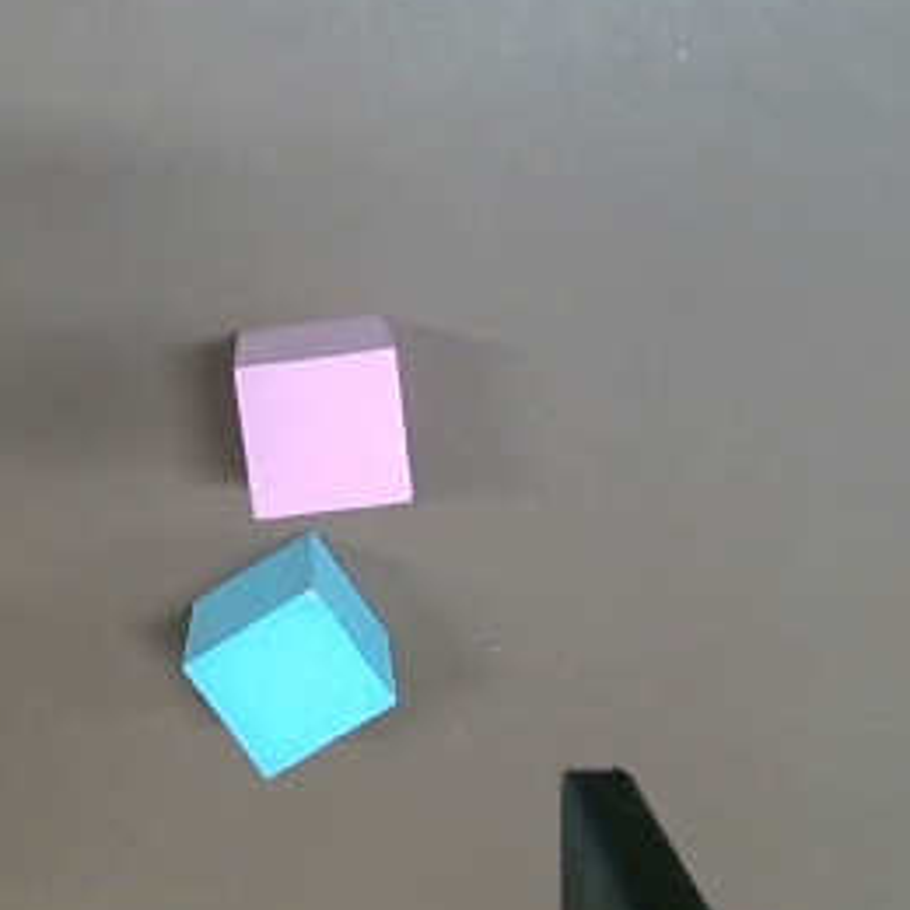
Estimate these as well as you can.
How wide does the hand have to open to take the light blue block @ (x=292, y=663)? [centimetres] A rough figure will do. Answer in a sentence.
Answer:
To fit around the light blue block @ (x=292, y=663), the fingers should spread 7 cm.
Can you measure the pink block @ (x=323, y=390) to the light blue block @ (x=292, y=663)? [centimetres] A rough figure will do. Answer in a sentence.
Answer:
The light blue block @ (x=292, y=663) lies at a distance from the pink block @ (x=323, y=390) of about 11 cm.
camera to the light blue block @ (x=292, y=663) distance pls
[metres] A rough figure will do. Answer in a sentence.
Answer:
From the lens, the light blue block @ (x=292, y=663) is about 0.52 m away.
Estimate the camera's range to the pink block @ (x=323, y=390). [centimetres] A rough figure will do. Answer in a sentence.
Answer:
The pink block @ (x=323, y=390) is at a depth of 49 cm.
